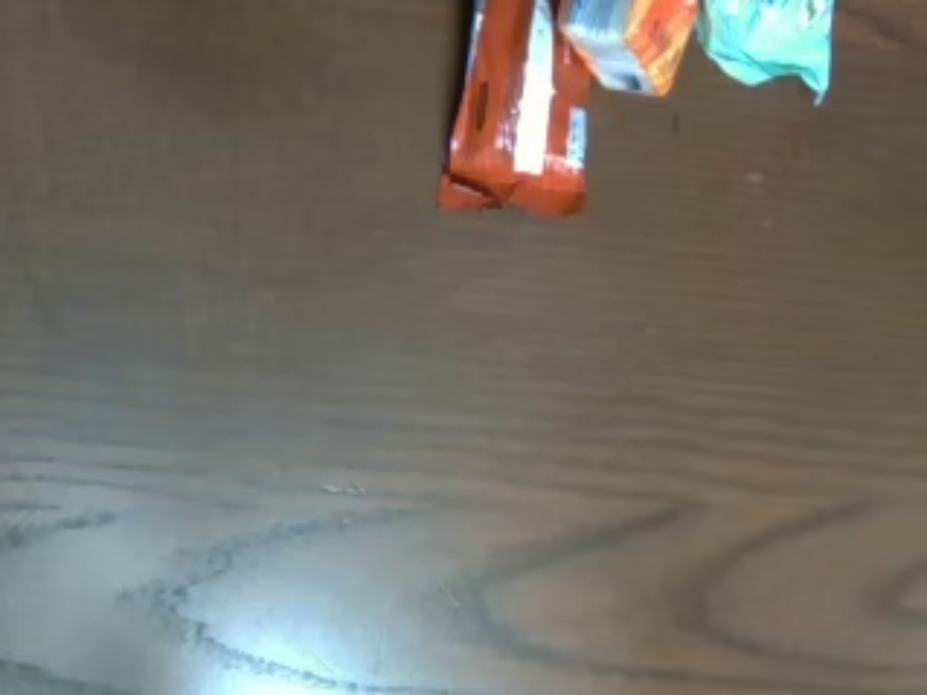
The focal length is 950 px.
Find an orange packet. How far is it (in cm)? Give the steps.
Position in the image: (521, 126)
Edge pixels: (466, 77), (588, 84)
Apparent span = sqrt((588 - 466)^2 + (84 - 77)^2) = 122 px
Physical span: about 4.0 cm
Depth = focal length * physical span / apparent span = 950 * 4.0 / 122 = 31.1 cm
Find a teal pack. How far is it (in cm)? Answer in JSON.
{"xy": [765, 18], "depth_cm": 30.0}
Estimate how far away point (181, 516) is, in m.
0.337
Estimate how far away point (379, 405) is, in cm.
34.4
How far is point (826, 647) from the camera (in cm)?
41.8
